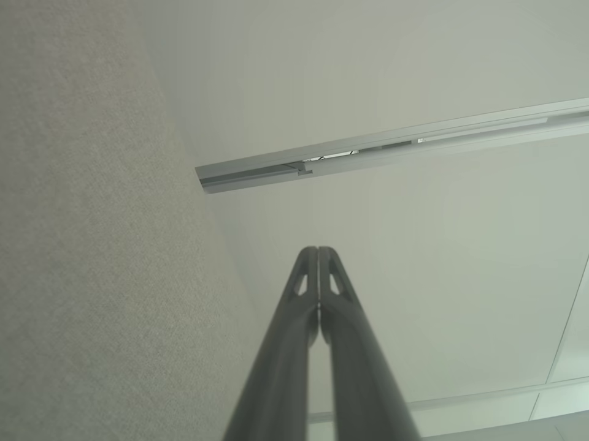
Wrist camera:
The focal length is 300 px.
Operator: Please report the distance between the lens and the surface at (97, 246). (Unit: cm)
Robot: Estimated at 21.0 centimeters.
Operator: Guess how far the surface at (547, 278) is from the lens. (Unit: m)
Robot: Somewhere near 0.782 meters.
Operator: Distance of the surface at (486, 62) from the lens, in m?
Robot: Approximately 0.526 meters.
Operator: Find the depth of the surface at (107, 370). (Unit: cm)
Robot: Looks like 20.1 centimeters.
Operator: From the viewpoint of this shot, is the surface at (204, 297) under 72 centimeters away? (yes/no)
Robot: Yes.
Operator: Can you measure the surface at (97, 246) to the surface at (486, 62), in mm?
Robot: Looks like 659 millimeters.
